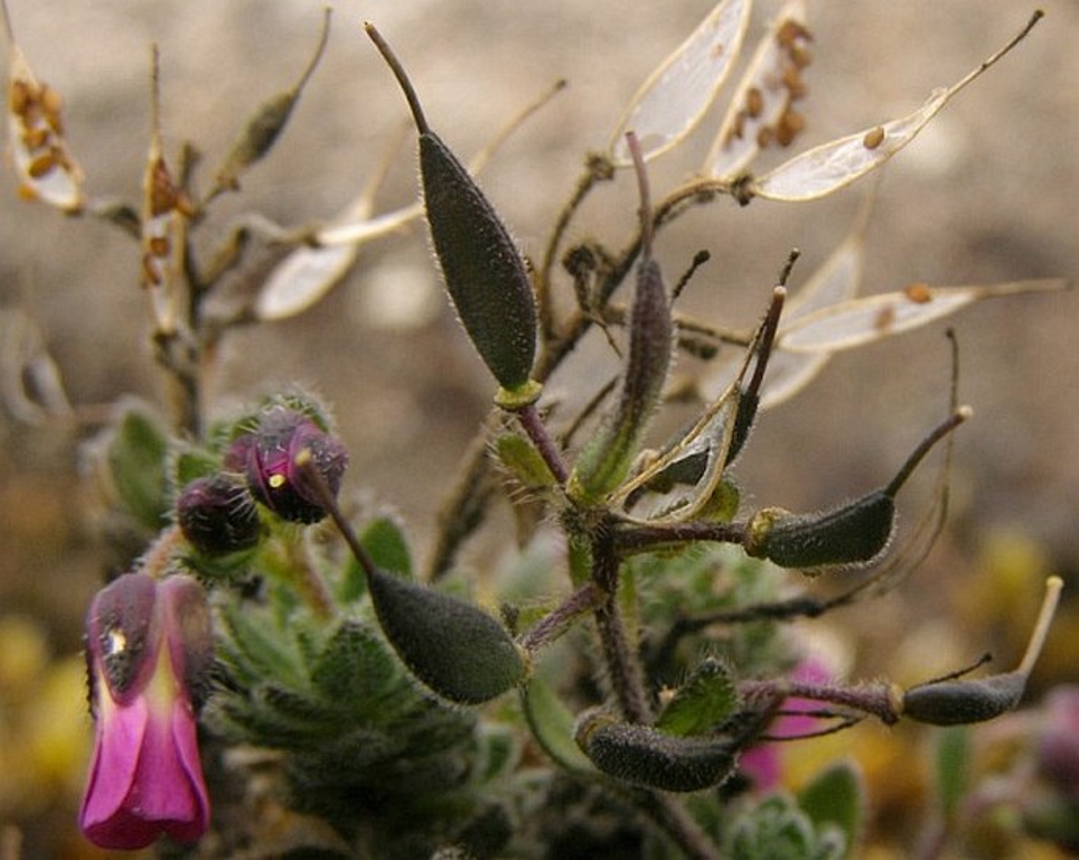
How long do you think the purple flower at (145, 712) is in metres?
0.014
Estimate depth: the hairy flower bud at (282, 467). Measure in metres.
0.124
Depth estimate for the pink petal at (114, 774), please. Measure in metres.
0.121
